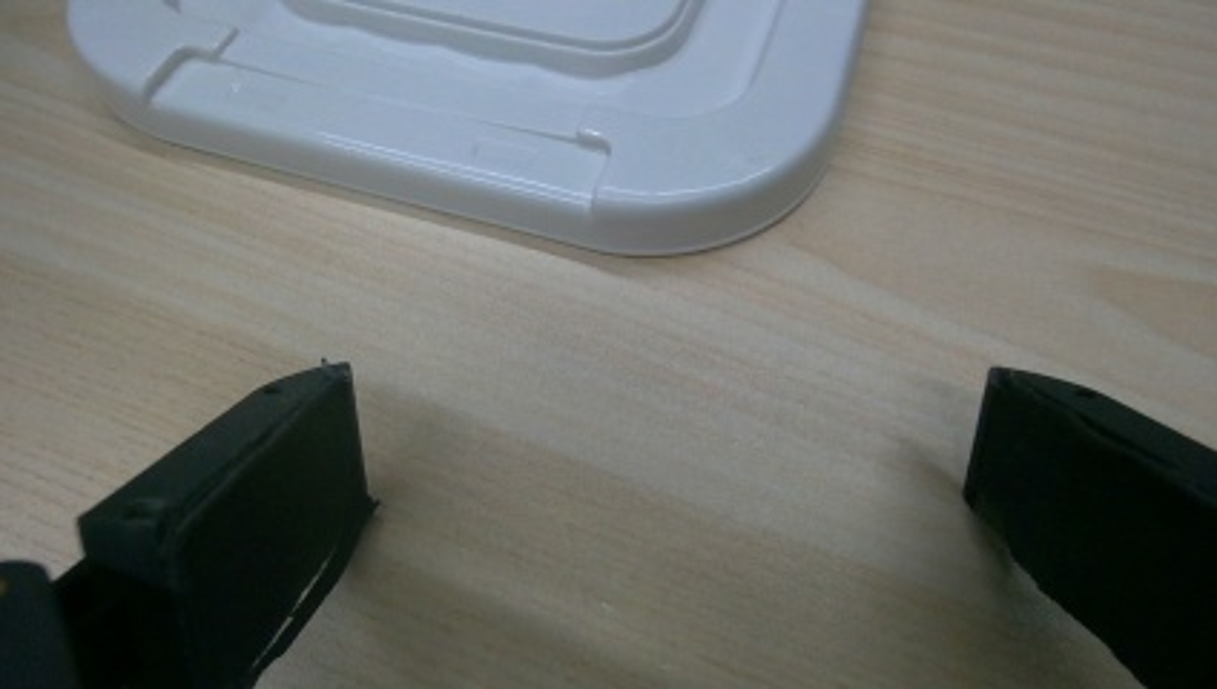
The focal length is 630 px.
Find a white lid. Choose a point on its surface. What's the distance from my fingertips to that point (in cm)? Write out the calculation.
Where the fingertips would meet: pixel (656, 380), depth ~ 11.2 cm
White lid: pixel (475, 116), depth ~ 12.1 cm
Ahead = object depth - fingertip depth = 12.1 - 11.2 = 0.9 cm
Right of the fingertips ~ -3.4 cm
Down from the fingertips ~ -5.1 cm
Straight-line distance = sqrt(ahead**2 + right**2 + down**2) = sqrt(0.9**2 + (-3.4)**2 + (-5.1)**2) = 6.2 cm
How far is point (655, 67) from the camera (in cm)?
13.1
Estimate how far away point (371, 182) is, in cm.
12.1
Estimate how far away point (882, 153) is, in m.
0.128
